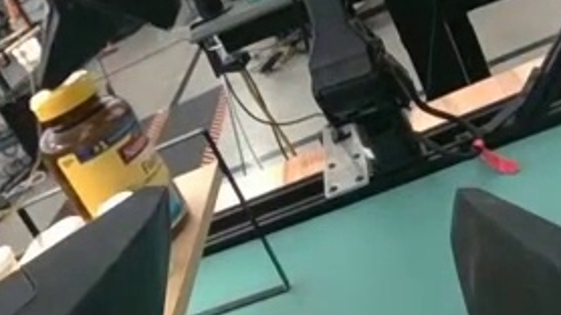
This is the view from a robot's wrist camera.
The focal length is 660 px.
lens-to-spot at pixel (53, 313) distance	6.5 centimetres
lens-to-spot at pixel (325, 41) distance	64.2 centimetres
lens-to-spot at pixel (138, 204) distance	9.7 centimetres
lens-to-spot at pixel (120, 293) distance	7.8 centimetres
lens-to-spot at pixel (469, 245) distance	10.2 centimetres
